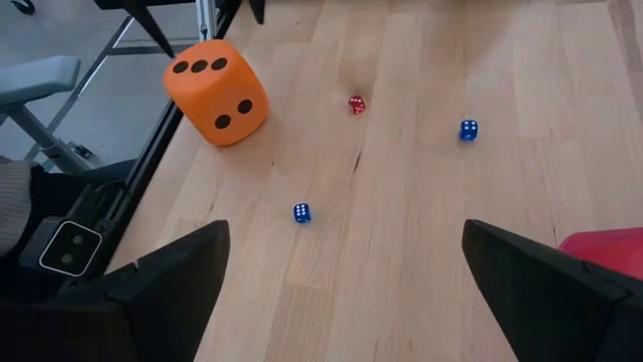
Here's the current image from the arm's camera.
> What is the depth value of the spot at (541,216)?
roughly 10.3 inches
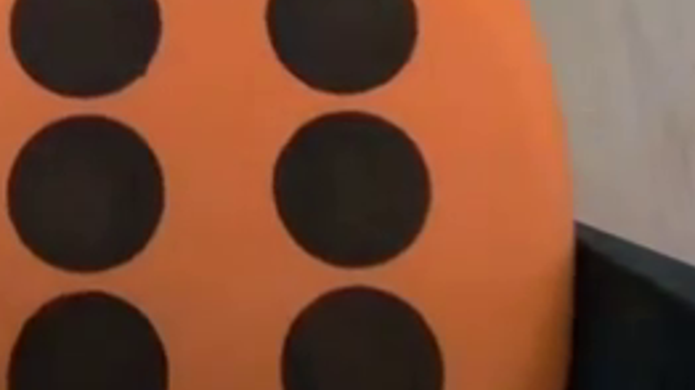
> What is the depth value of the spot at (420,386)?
roughly 3.8 inches
